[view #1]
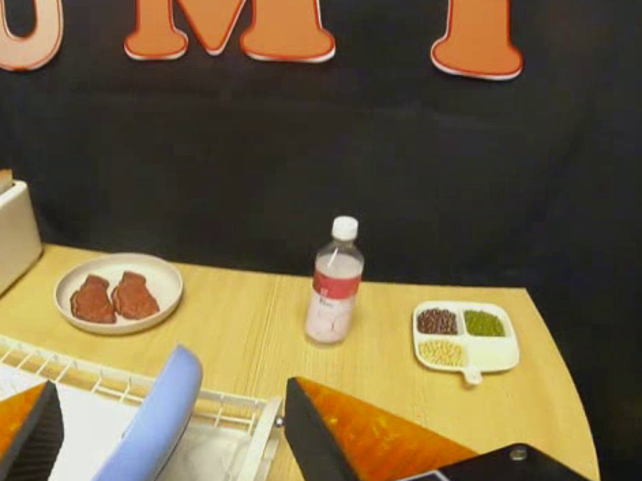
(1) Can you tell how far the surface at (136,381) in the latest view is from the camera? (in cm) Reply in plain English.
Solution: 38.2 cm or so.
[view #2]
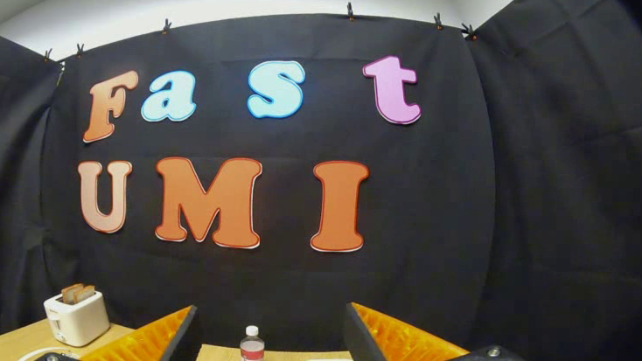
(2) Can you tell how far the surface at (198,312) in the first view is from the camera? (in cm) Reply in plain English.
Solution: Around 60.2 cm.
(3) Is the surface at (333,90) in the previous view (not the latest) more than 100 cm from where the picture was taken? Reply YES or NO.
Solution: NO
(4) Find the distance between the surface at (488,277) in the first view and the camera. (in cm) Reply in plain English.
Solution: The camera is 77.2 cm from the surface at (488,277) in the first view.
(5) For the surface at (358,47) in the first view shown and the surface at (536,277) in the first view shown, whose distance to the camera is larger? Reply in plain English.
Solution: The surface at (536,277) in the first view shown is more distant.
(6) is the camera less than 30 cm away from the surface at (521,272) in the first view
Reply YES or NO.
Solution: NO
